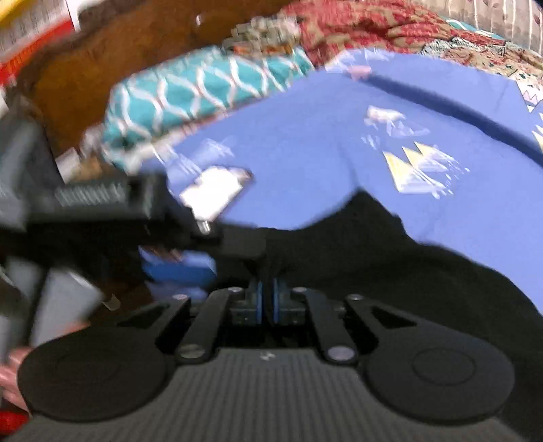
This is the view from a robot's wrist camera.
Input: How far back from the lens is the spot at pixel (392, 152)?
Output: about 31.1 centimeters
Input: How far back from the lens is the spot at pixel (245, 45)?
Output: about 56.6 centimeters
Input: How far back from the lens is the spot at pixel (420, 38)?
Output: about 49.9 centimeters
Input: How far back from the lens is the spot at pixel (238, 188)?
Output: about 32.0 centimeters
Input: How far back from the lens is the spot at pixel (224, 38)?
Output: about 72.9 centimeters
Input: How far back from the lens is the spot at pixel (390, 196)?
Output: about 25.4 centimeters
